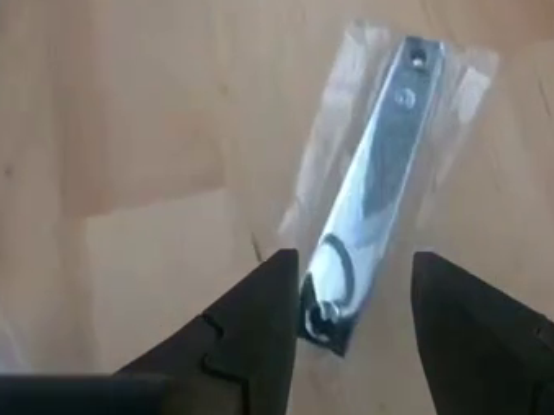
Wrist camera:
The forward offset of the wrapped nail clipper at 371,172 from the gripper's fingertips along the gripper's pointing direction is 0.8 in.
